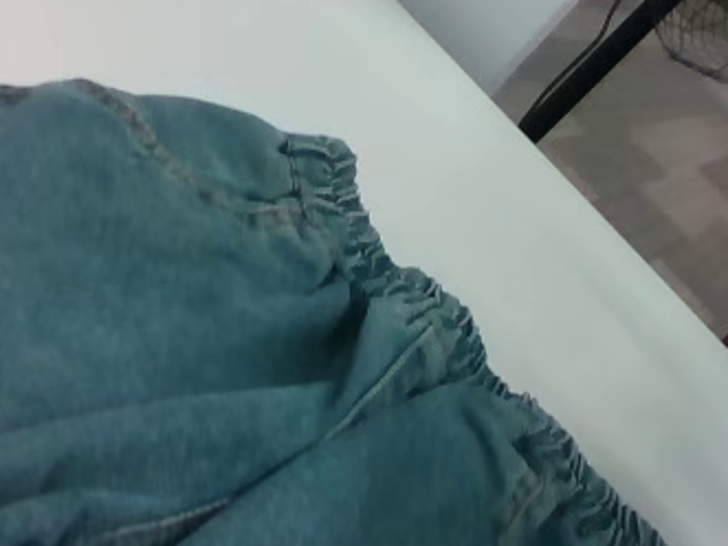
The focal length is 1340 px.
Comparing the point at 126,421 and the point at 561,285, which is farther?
the point at 561,285

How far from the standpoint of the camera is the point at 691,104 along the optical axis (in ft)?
11.217

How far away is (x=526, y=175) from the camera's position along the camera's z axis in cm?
80.0

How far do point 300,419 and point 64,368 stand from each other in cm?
7.3

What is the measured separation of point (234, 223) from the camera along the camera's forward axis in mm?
479

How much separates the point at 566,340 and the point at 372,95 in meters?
0.175

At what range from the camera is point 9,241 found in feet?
1.291

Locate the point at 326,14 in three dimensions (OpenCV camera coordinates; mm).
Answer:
(-21, -149, 771)

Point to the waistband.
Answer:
[438, 313]

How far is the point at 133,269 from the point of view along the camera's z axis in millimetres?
426

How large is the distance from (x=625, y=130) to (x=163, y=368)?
286.5 centimetres

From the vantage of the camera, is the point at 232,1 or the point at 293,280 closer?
the point at 293,280

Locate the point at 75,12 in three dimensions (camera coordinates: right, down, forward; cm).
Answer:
(-11.7, -10.7, 55.4)

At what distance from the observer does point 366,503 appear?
15.85 inches

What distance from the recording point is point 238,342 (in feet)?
1.433

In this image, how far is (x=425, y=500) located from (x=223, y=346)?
8.1 cm

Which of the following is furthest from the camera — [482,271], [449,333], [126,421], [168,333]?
[482,271]

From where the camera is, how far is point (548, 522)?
0.476 m
